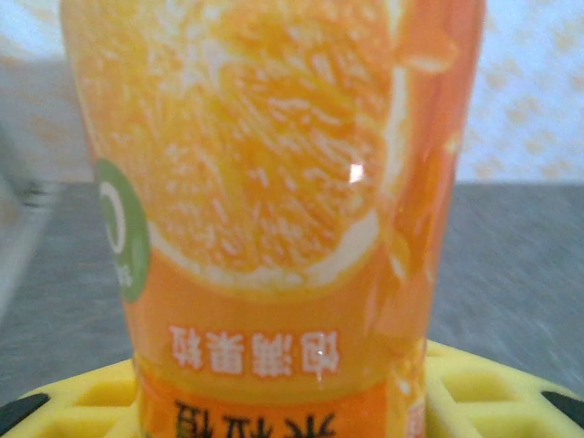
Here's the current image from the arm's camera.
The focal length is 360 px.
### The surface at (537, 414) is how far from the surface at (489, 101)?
The distance is about 642mm.

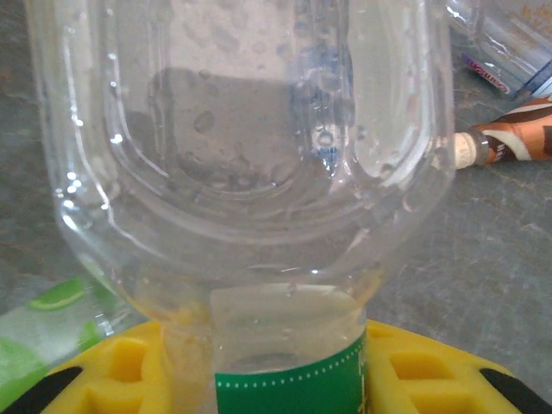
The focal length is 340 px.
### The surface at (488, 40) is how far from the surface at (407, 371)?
The distance is about 385mm.

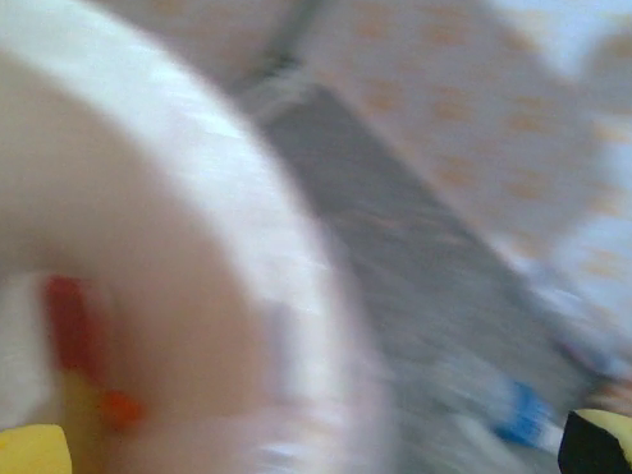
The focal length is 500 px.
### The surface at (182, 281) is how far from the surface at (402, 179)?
The distance is about 478mm.

